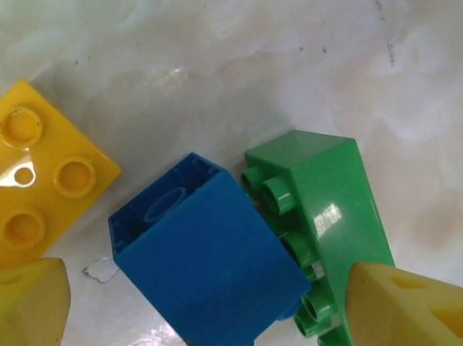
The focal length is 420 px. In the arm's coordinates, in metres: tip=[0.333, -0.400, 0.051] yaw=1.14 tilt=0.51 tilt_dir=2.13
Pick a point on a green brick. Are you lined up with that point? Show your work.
Green brick: pixel (307, 179)
Going straight down, the gripper lands at: (207, 280)
Gap right in the image: about 0.025 m
Gap up in the image: about 0.022 m
Image right, in the arm's axes = (cos(yaw), sin(yaw)) = (cos(1.14), sin(1.14)) = (0.418, 0.909)
Image up, in the arm's axes = (-sin(yaw), cos(yaw)) = (-0.909, 0.418)
Move = gap right * image right + gap up * image up = 0.025 * (0.418, 0.909) + 0.022 * (-0.909, 0.418) = (-0.010, 0.032) m
Target = tip + move = (0.333, -0.400) + (-0.010, 0.032) = (0.323, -0.368) m
Length of the move = sqrt((-0.010)^2 + 0.032^2) = 0.034 m
Lined up (within 0.02 m)? 0.034 >= 0.02, so no
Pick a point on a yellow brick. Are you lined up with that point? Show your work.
Yellow brick: pixel (11, 185)
Going straight down, the gripper lands at: (207, 280)
Gap right in the image: about -0.043 m
Gap up in the image: about 0.021 m
Image right, in the arm's axes = (cos(yaw), sin(yaw)) = (cos(1.14), sin(1.14)) = (0.418, 0.909)
Image up, in the arm's axes = (-sin(yaw), cos(yaw)) = (-0.909, 0.418)
Move = gap right * image right + gap up * image up = -0.043 * (0.418, 0.909) + 0.021 * (-0.909, 0.418) = (-0.037, -0.030) m
Target = tip + move = (0.333, -0.400) + (-0.037, -0.030) = (0.296, -0.430) m
Length of the move = sqrt((-0.037)^2 + (-0.030)^2) = 0.048 m
Lined up (within 0.02 m)? 0.048 >= 0.02, so no
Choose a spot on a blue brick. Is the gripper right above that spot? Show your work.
Blue brick: pixel (193, 243)
Going straight down, the gripper lands at: (207, 280)
Gap right in the image: about -0.003 m
Gap up in the image: about 0.009 m
Image right, in the arm's axes = (cos(yaw), sin(yaw)) = (cos(1.14), sin(1.14)) = (0.418, 0.909)
Image up, in the arm's axes = (-sin(yaw), cos(yaw)) = (-0.909, 0.418)
Move = gap right * image right + gap up * image up = -0.003 * (0.418, 0.909) + 0.009 * (-0.909, 0.418) = (-0.009, 0.001) m
Target = tip + move = (0.333, -0.400) + (-0.009, 0.001) = (0.324, -0.399) m
Length of the move = sqrt((-0.009)^2 + 0.001^2) = 0.009 m
Lined up (within 0.02 m)? 0.009 < 0.02, so yes
